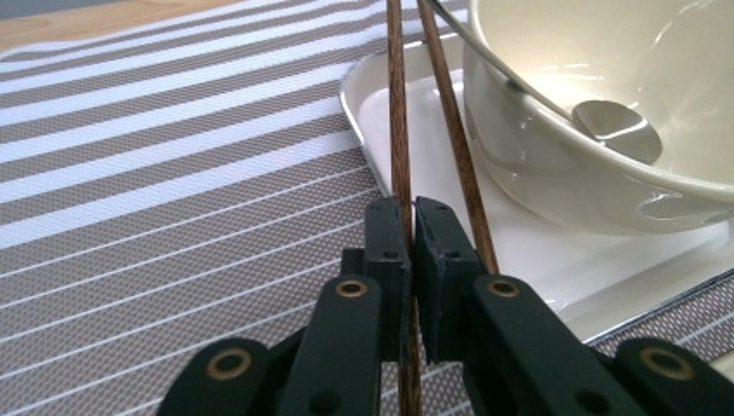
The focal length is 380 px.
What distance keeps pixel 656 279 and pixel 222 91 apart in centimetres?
21.4

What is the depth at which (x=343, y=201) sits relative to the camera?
161mm

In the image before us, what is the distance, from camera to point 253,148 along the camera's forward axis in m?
0.174

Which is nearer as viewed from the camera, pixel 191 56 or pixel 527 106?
pixel 527 106

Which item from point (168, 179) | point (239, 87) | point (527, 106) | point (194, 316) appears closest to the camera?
point (527, 106)

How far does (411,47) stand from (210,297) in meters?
0.149

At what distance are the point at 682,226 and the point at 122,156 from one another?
217mm

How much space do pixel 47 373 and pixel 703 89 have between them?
0.875 feet

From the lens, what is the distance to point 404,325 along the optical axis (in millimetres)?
79

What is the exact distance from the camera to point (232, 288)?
0.140 metres

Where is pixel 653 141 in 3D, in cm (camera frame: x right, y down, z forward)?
(12.7, -3.0, 16.5)

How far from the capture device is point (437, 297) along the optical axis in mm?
77

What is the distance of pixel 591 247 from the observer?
153 mm

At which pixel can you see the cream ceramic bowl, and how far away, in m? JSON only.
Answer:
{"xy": [608, 96], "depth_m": 0.176}

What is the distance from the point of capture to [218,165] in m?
0.169

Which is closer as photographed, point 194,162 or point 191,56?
point 194,162

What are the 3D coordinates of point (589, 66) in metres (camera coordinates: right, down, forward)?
(0.102, -0.065, 0.173)

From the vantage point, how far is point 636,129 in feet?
0.553
